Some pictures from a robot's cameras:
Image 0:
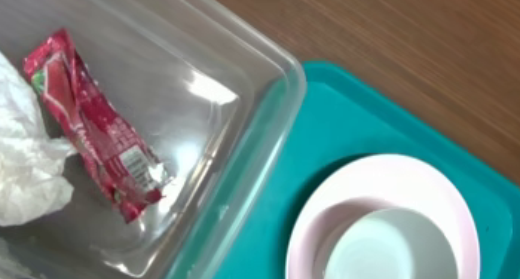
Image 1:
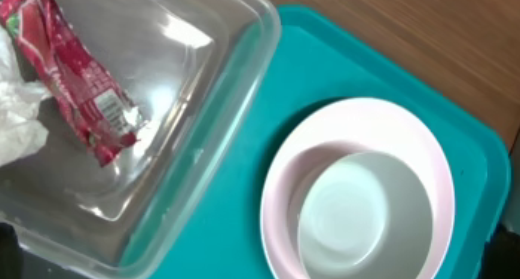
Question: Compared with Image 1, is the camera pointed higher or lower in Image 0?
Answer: higher

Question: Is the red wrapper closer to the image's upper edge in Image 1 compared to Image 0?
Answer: yes

